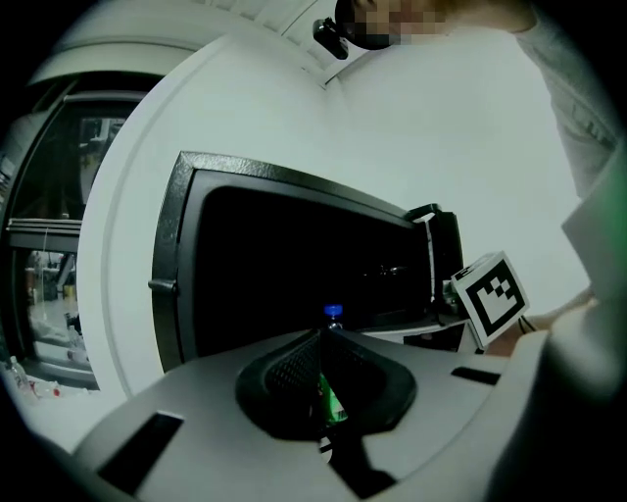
The depth at the point at 350,173 is 799 millimeters.
The point at 338,199 is at a depth of 153 millimeters.
The front-to-back separation from the point at 404,207 back to the point at 366,124 is 126 millimeters.
From the camera's viewpoint, the farther of the point at 287,160 and the point at 252,139 is the point at 287,160.
In the real scene, the point at 404,207 and the point at 338,199 are separated by 608 millimeters, point to point.
The point at 350,173 and the point at 366,124 sit about 369 millimeters from each other.
The distance from the camera to the point at 210,144 is 403 millimeters.
